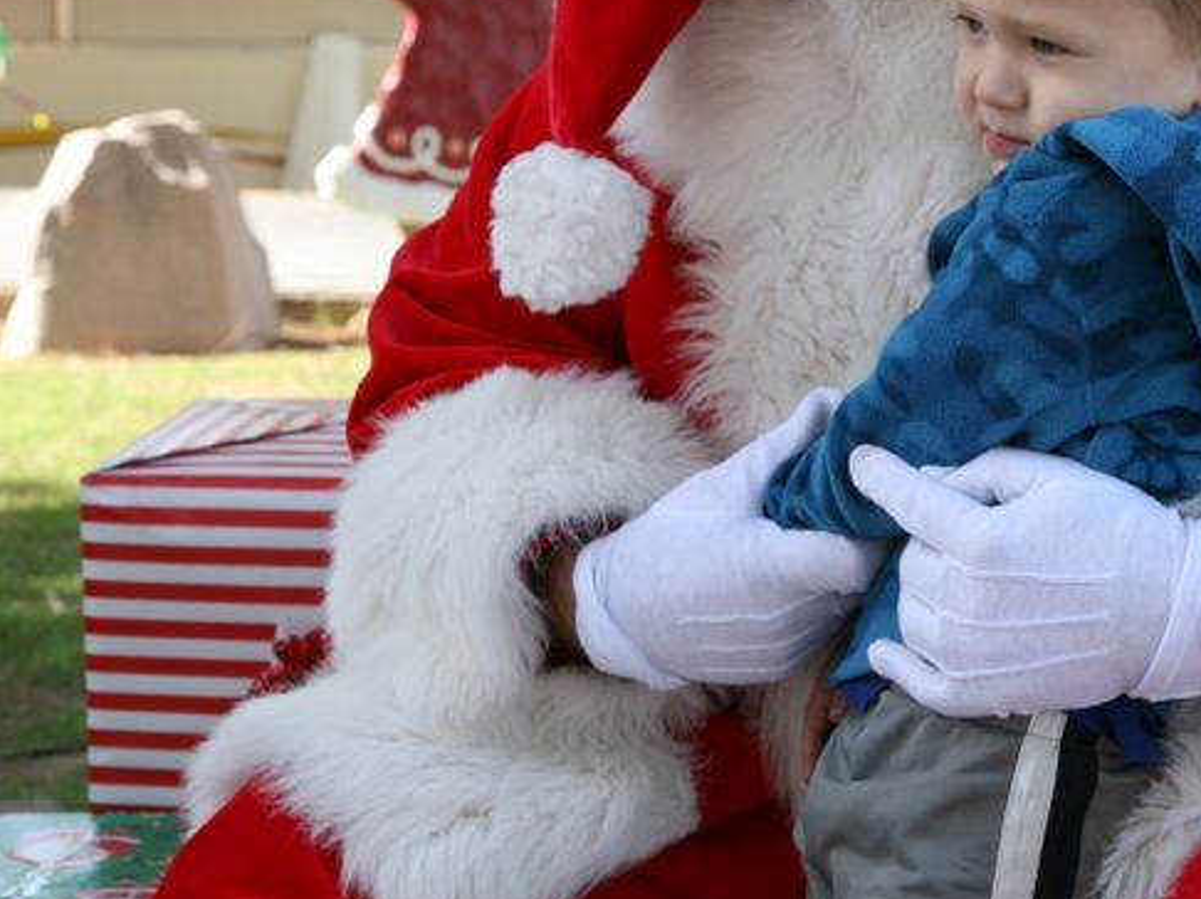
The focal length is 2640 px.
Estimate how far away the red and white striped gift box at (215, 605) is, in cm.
248.4
